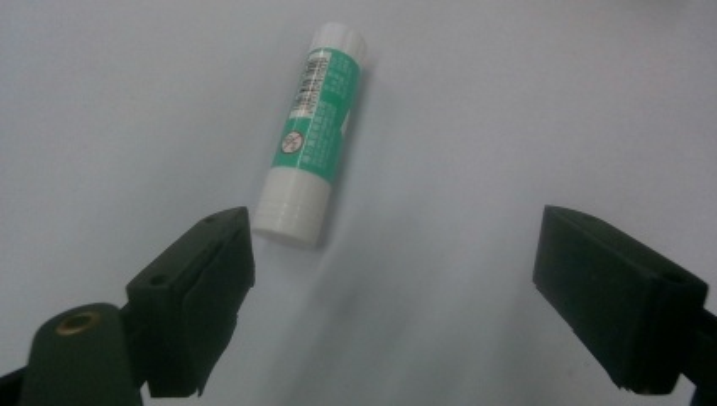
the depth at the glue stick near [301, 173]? 14.0 cm
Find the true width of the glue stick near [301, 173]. 2.4 cm
